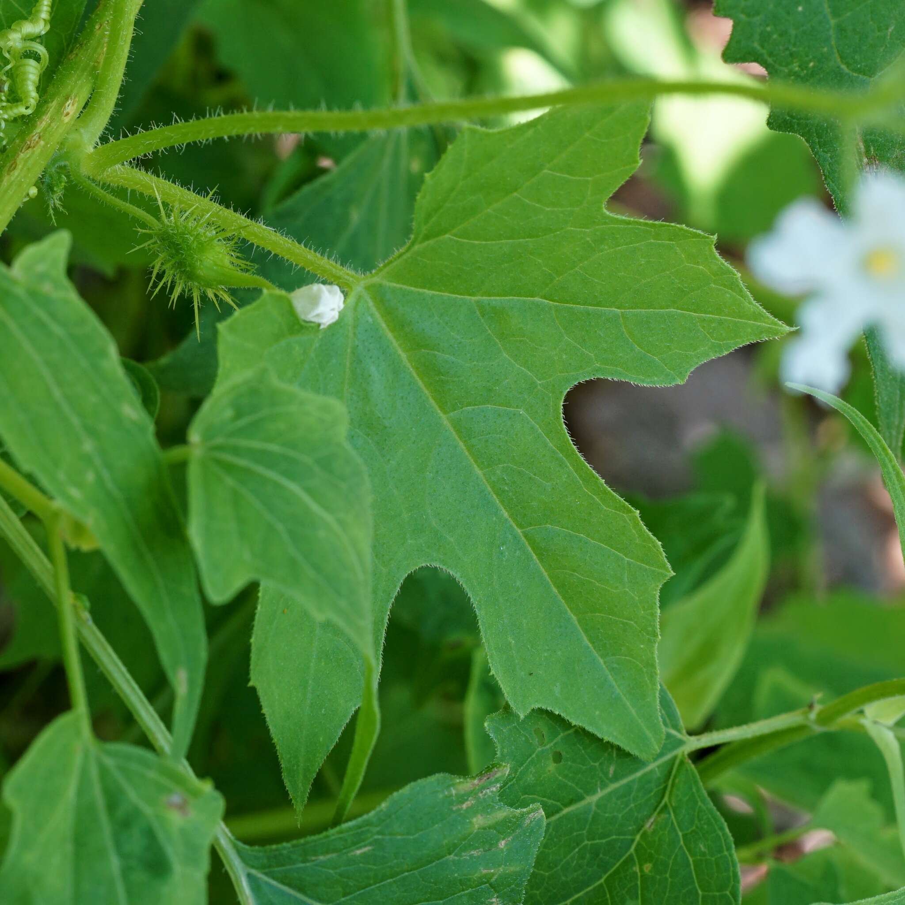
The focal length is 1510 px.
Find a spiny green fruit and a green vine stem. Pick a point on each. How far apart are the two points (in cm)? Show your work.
Spiny green fruit: pixel (196, 260), depth ≈ 21.3 cm
Green vine stem: pixel (231, 223), depth ≈ 21.5 cm
Gap across the image ≈ 0.7 cm
Depth gap = 21.5 − 21.3 = 0.2 cm
Total distance = √(gap across the image² + depth gap²) = √(0.7² + 0.2²) = 0.7 cm
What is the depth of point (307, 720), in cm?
22.0
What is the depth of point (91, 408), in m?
0.183
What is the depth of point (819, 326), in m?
0.170
